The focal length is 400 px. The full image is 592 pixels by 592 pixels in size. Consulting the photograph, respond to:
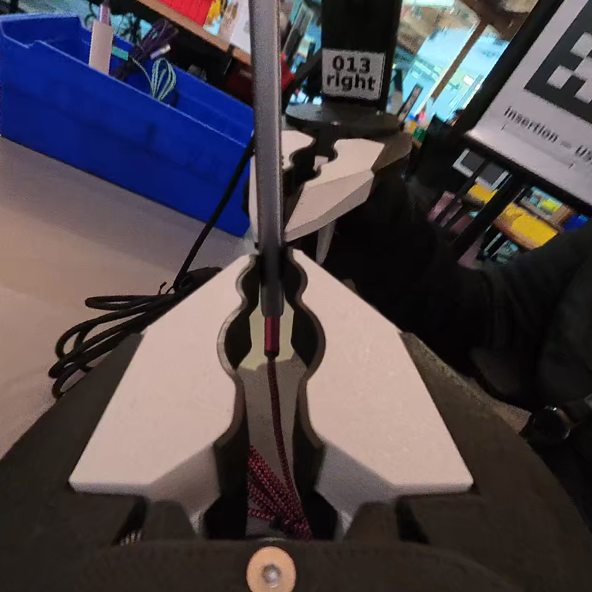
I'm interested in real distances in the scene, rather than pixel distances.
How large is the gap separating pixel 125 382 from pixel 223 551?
1.62 inches

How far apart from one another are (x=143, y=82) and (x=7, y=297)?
16.07 inches

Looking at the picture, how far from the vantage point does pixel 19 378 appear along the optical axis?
0.21 meters

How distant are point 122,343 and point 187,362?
0.02 meters

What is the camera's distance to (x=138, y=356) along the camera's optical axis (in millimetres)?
86

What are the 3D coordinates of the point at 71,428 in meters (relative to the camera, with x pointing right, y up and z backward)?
(-0.041, -0.024, -0.070)

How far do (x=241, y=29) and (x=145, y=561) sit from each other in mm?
1871

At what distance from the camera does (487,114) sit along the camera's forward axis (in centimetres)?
56.9

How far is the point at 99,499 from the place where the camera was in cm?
6.0

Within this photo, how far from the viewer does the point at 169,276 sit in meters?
0.35

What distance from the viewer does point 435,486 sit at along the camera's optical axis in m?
0.06

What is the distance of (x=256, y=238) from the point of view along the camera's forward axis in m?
0.17

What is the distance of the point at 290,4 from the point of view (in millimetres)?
2191

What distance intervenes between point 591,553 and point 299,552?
40 millimetres

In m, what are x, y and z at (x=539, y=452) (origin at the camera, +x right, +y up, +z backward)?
(0.193, -0.126, -0.334)

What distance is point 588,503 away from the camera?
293 millimetres

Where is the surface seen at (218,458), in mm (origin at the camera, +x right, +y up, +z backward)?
(-14, -28, -68)
